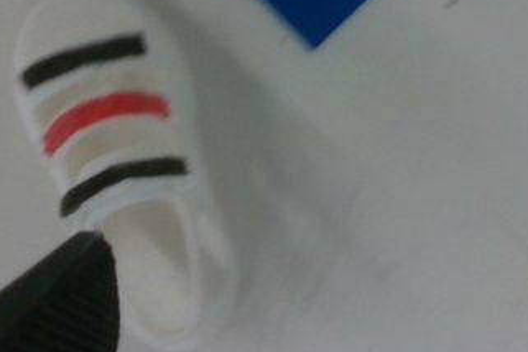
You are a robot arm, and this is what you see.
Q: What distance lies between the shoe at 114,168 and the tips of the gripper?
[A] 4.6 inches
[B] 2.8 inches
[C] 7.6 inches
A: [A]
